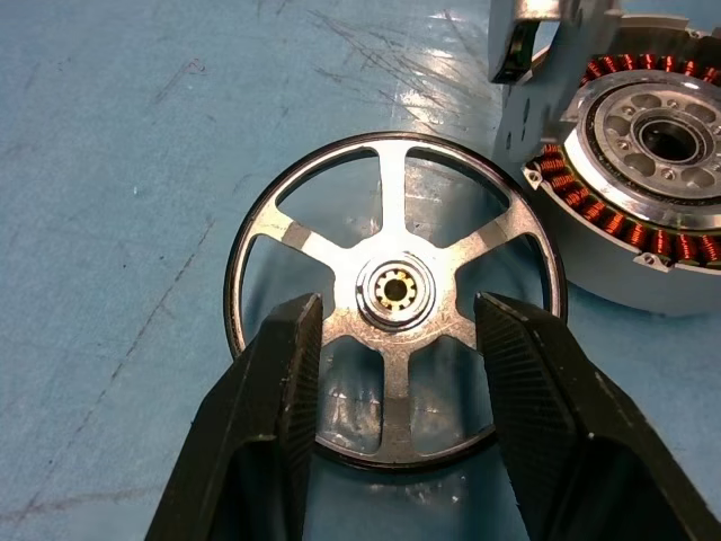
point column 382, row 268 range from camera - 114 mm
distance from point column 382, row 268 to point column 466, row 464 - 54 mm
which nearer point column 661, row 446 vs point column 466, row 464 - point column 661, row 446
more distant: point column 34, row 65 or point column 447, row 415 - point column 34, row 65
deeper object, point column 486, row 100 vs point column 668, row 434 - point column 486, row 100
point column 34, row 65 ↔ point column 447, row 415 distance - 210 mm
